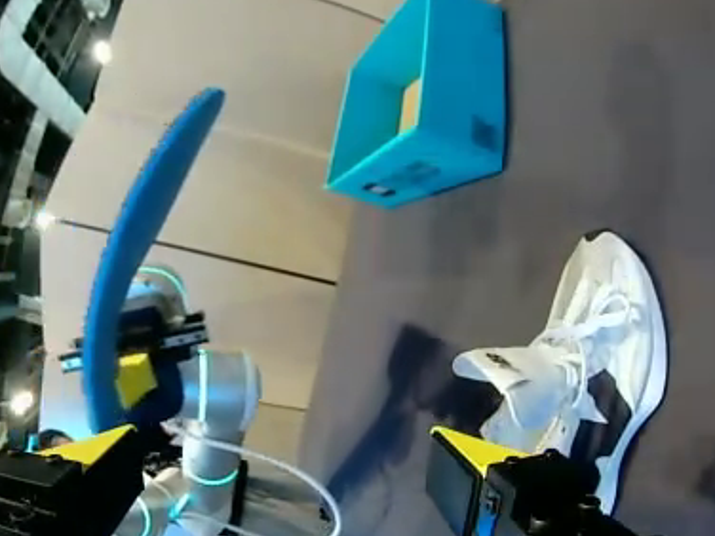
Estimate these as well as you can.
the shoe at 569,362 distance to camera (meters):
0.25
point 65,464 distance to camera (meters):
0.06
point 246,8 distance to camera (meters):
1.63
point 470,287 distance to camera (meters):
0.53
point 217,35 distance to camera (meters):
1.64
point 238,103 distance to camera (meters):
1.77
